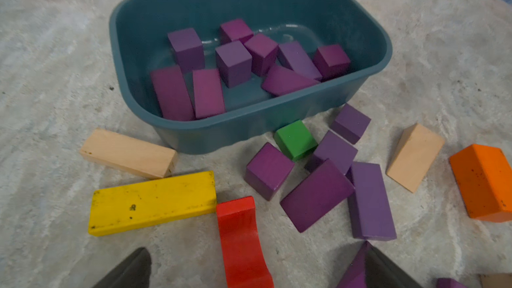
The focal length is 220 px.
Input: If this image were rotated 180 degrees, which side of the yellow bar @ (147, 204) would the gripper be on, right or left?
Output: left
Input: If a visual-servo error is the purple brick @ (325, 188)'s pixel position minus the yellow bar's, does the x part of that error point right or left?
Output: right
